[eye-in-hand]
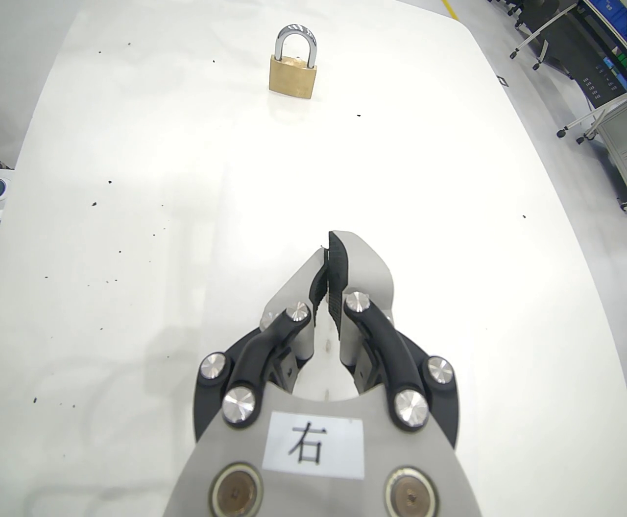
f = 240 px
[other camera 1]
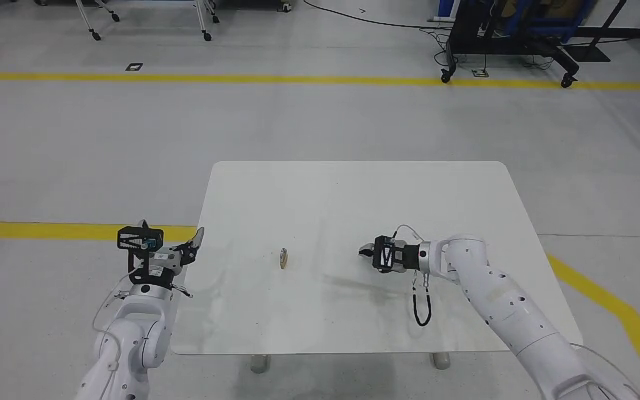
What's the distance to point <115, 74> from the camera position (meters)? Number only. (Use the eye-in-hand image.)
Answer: 0.206
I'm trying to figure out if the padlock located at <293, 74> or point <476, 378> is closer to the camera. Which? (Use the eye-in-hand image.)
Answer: point <476, 378>
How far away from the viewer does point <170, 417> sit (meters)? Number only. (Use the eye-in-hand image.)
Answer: 0.134
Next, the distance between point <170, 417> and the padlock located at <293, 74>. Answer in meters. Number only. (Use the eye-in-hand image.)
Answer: 0.298
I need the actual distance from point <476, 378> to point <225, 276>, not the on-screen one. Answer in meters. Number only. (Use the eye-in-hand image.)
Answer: 0.215
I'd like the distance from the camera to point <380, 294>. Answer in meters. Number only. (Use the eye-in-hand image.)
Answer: 0.094
